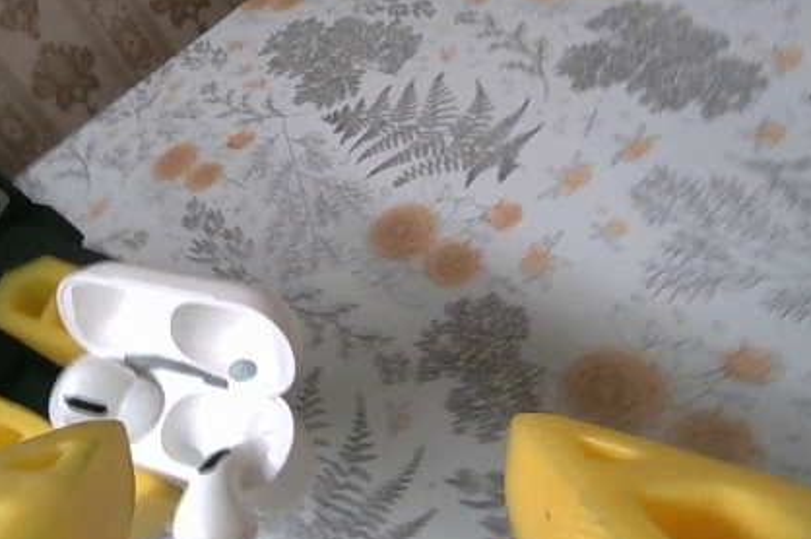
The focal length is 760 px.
How should the gripper move laterally to back off from the tiny white plastic earbud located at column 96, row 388: to the right or to the left? Format: JSON -> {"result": "right"}
Which lateral direction should the charging case located at column 212, row 348 be displaced in so that it is horizontally centred in the frame, the camera remaining stationary? Format: JSON -> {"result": "right"}
Is 91 millimeters forward too far, in the sense that the gripper's fingertips would go past the charging case located at column 212, row 348? Format: JSON -> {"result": true}
